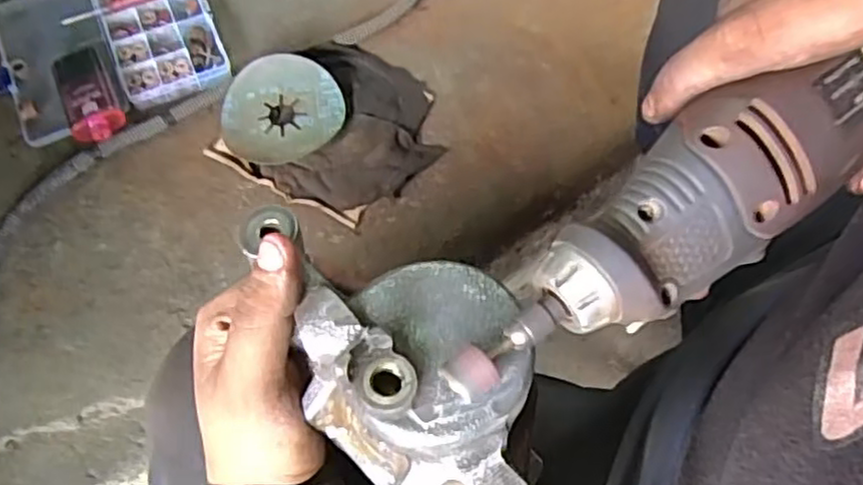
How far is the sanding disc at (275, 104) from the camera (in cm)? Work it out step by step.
Endpoints: (220, 110), (346, 110)
Real size: about 11.2 cm
Size in the image = 346 - 220 = 126 px
Focal length: about 690 px
Distance from the camera = focal length * real size / size in the image = 690 * 11.2 / 126 = 61.3 cm
